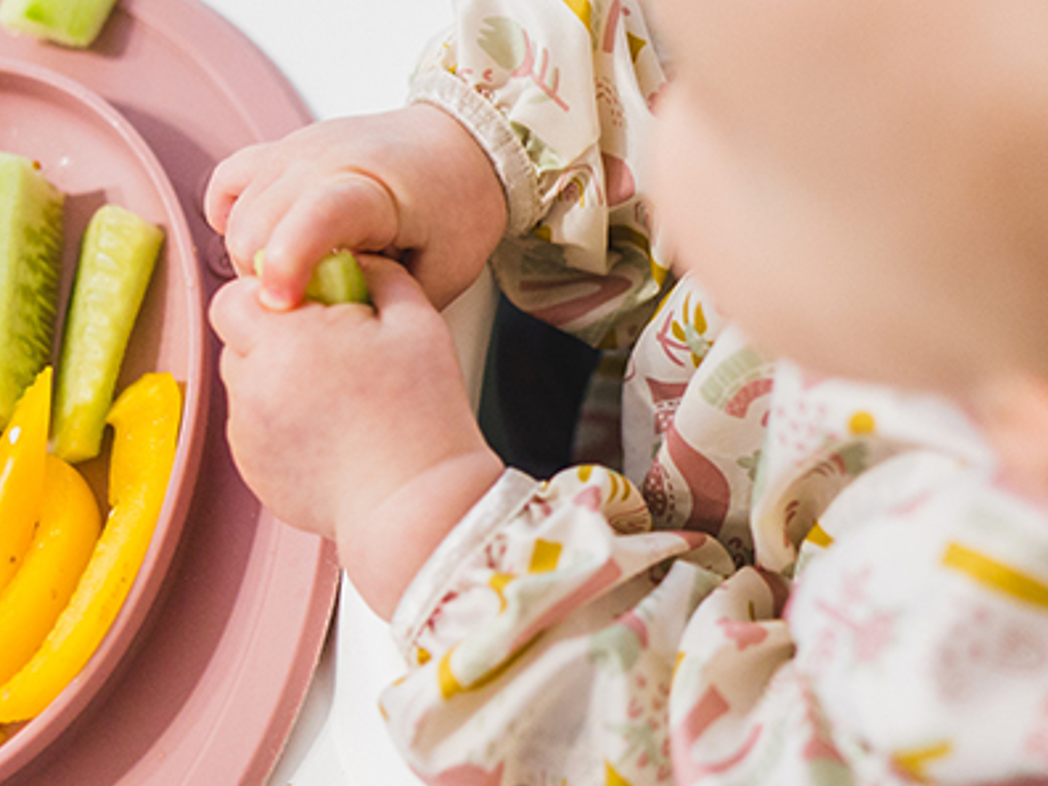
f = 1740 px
direct distance the green vegetable stick at (x=1, y=289)–the yellow bell pepper slice at (x=112, y=549): 67 mm
camera-to-green vegetable stick at (x=1, y=289) distance: 391 mm
